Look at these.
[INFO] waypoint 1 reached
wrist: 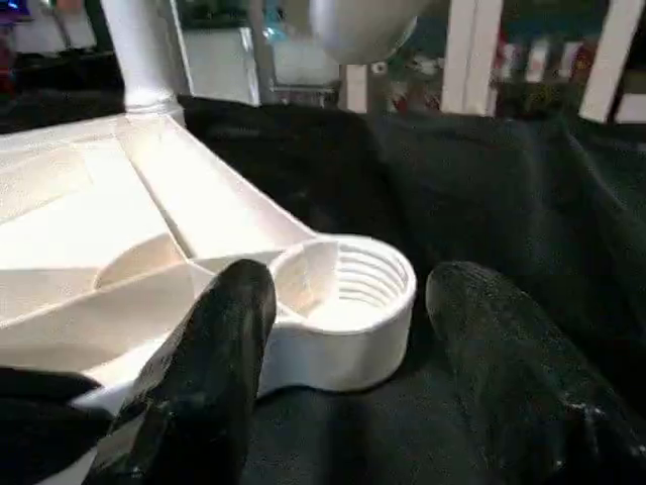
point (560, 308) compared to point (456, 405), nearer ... point (456, 405)
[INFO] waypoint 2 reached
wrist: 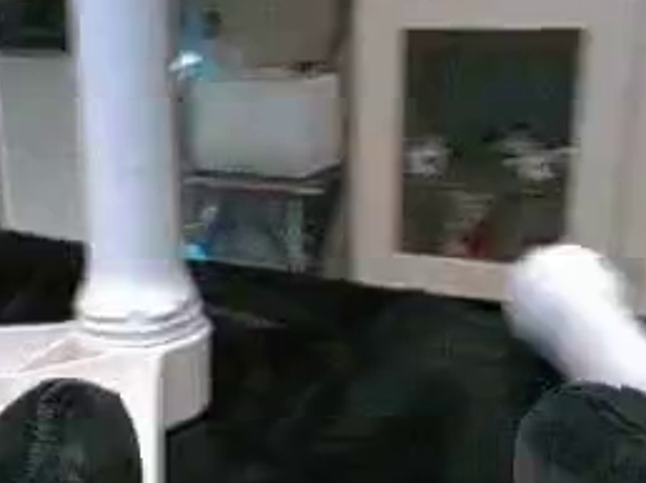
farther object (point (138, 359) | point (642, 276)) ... point (642, 276)
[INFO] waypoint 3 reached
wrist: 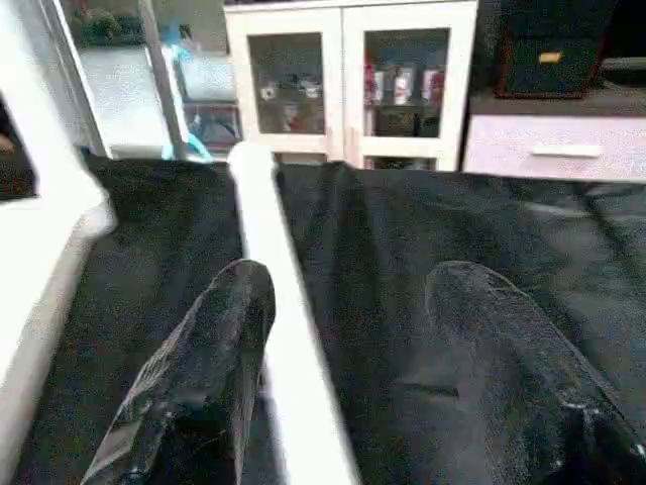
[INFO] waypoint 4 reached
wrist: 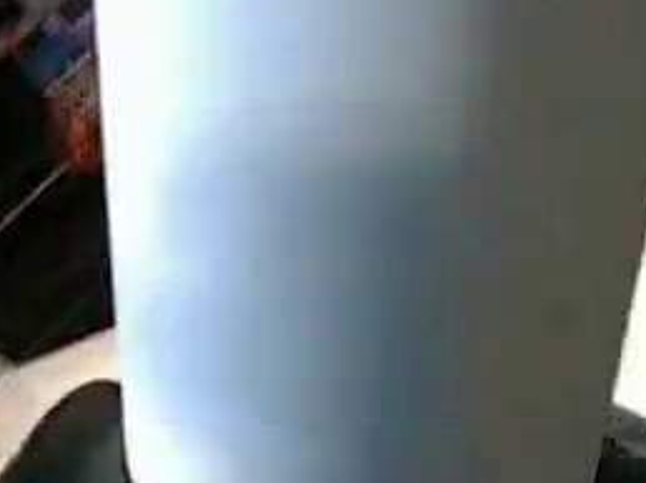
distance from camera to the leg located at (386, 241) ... 55 millimeters
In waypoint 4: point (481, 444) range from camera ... 61 millimeters
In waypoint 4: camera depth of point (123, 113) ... 62 millimeters
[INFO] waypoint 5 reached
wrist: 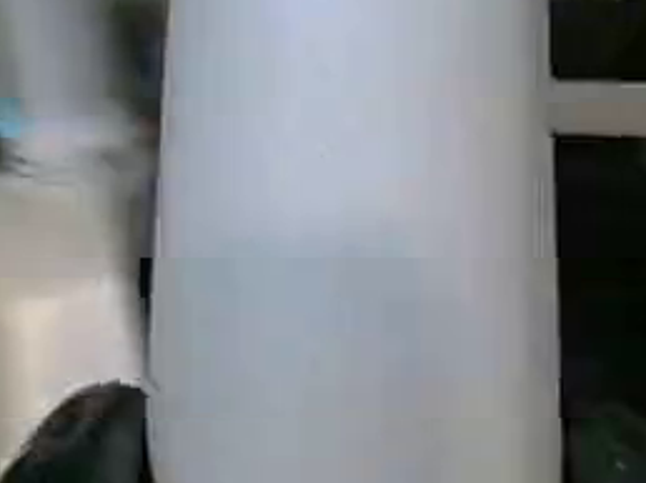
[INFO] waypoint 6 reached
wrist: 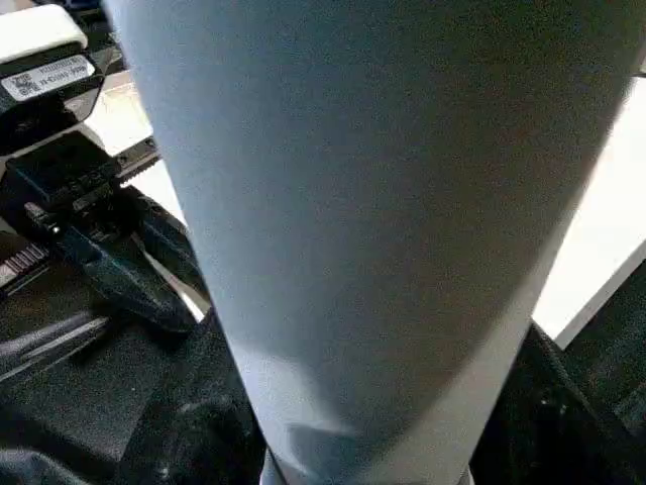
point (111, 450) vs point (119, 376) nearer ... point (111, 450)
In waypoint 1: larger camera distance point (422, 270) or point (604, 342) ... point (422, 270)
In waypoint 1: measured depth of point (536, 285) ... 248 millimeters
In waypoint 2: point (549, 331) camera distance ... 514 millimeters
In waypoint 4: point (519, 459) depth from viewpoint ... 63 millimeters
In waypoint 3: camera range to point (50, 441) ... 242 millimeters
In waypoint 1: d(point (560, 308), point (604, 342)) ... 29 millimeters
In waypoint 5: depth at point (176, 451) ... 92 millimeters
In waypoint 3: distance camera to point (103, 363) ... 292 millimeters
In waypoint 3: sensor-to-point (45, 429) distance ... 248 millimeters
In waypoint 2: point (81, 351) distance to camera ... 462 millimeters
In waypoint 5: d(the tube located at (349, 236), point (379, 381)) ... 13 millimeters
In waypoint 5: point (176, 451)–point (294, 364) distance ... 15 millimeters
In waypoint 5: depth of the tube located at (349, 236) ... 88 millimeters
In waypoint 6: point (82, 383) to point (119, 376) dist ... 18 millimeters
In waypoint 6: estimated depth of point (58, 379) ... 189 millimeters
